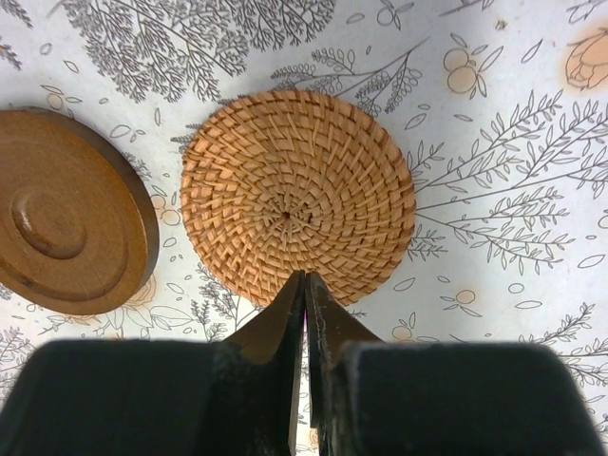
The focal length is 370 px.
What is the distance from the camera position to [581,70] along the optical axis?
132 mm

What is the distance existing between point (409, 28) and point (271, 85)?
5.6cm

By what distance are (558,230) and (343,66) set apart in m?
0.113

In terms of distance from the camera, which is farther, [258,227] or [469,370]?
[258,227]

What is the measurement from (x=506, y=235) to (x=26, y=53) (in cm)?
22.4

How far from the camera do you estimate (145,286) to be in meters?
0.204

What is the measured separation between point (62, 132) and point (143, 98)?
1.54 inches

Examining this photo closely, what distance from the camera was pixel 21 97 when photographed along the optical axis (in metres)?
0.169

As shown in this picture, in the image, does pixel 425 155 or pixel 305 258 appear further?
pixel 305 258

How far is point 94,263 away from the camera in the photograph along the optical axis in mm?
192

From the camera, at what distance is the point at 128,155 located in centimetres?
17.3

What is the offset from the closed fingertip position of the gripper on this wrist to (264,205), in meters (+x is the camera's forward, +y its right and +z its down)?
(0.018, -0.018, -0.031)

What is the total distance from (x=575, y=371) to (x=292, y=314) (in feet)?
0.565

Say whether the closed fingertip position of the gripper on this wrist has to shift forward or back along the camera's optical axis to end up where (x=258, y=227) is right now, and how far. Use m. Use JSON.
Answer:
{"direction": "forward", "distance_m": 0.024}

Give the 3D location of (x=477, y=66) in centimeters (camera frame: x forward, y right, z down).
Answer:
(13.6, 6.3, -6.1)

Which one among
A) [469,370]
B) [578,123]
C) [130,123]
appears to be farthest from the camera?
[130,123]

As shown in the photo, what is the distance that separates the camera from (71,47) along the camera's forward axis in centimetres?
15.6

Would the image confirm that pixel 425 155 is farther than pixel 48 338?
No

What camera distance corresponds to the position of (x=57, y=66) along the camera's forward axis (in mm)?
160

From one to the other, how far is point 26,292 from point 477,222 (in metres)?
0.237

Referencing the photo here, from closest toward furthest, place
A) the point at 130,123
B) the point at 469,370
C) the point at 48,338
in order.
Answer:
the point at 469,370 < the point at 130,123 < the point at 48,338

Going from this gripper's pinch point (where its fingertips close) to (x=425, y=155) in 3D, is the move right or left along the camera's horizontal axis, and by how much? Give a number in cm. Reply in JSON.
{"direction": "right", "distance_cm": 4.9}

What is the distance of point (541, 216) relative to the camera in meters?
0.155

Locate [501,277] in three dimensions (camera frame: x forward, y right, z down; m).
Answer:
(0.170, 0.089, 0.021)

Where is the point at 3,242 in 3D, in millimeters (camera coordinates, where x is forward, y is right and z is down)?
(195, -161, 6)

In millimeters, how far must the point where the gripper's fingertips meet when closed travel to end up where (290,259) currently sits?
29

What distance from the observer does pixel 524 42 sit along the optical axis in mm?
131
